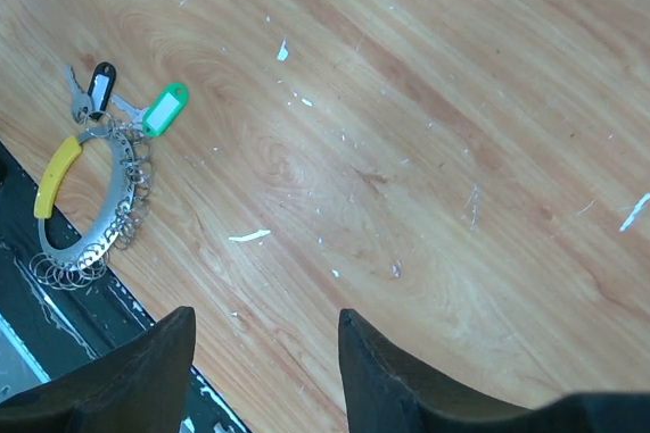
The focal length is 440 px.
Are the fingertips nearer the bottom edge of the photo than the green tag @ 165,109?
yes
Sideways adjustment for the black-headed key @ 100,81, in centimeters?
15 cm to the left
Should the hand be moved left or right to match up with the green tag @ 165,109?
left
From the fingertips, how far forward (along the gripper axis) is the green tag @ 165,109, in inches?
~9 in
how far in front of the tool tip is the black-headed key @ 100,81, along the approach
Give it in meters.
~0.27 m
